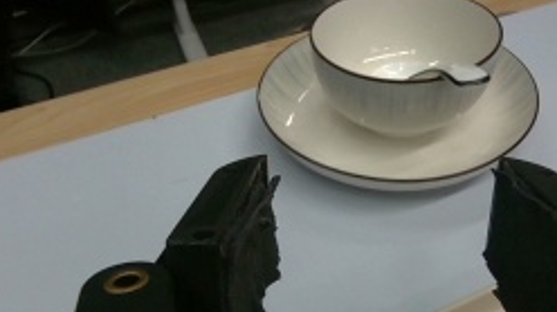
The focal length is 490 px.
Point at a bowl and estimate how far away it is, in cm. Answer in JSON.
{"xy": [387, 34], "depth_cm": 33.7}
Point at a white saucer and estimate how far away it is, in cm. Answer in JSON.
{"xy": [434, 160], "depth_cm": 30.4}
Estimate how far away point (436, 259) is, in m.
0.26
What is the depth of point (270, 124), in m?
0.30
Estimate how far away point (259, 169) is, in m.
0.10
